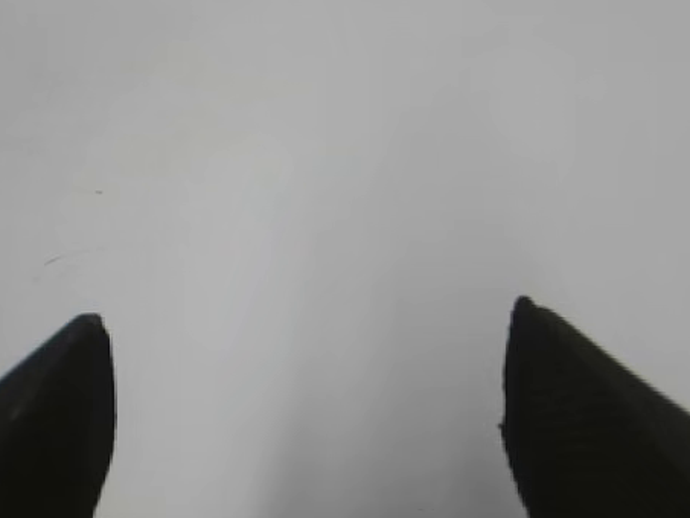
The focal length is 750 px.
Q1. From where this photo was taken, how far away is the spot at <14, 434>? [mm]
A1. 84 millimeters

Q2. Depth-wise, which is further back, the spot at <380, 311> or the spot at <591, 89>?
A2. The spot at <591, 89>

Q3. Need depth of the spot at <317, 218> from the camera. [mm]
A3. 394 millimeters

Q4. 700 millimeters — is the spot at <363, 150> closer than that to the camera?
A4. Yes

